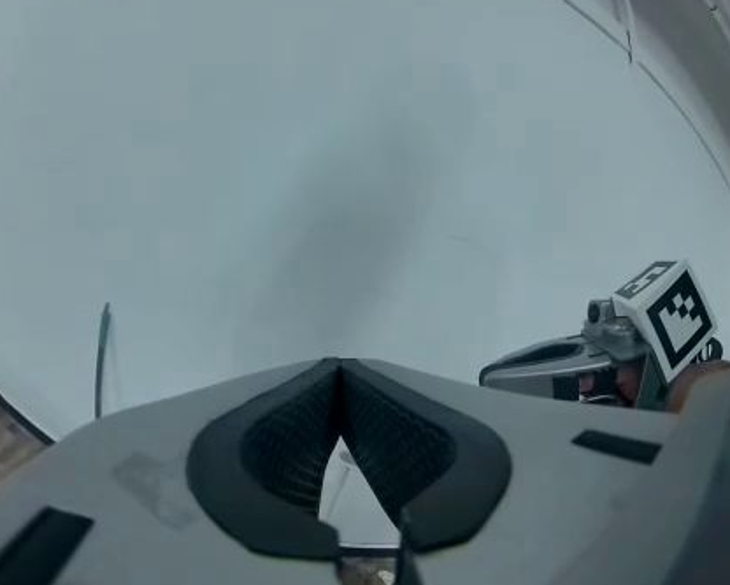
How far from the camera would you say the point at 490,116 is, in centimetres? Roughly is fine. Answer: 54 centimetres
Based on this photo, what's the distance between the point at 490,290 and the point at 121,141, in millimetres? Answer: 981 millimetres
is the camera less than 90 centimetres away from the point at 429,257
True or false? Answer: true
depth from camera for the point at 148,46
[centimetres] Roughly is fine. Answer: 34 centimetres
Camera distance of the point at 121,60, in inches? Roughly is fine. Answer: 13 inches
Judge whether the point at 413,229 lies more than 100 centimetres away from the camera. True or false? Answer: false
